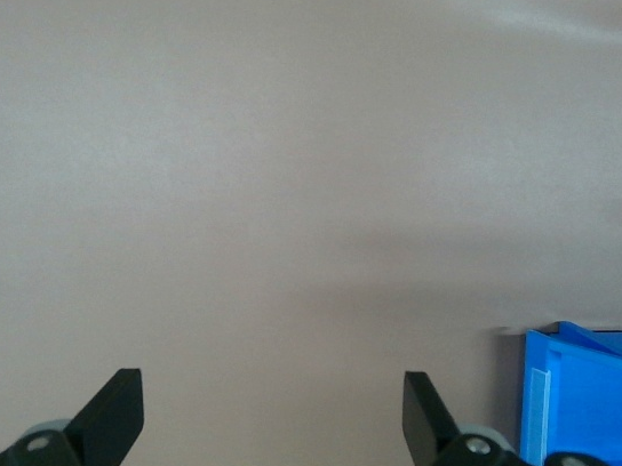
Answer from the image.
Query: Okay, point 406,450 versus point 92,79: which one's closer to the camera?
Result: Between point 406,450 and point 92,79, the lens is nearest to point 92,79.
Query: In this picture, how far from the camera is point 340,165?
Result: Point 340,165 sits 0.622m from the camera.
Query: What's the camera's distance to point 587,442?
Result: The z-distance from the camera to point 587,442 is 0.681m.
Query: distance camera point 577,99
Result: In camera coordinates, point 577,99 has a depth of 0.626m.
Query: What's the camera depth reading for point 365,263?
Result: The camera is separated from point 365,263 by 0.637m.
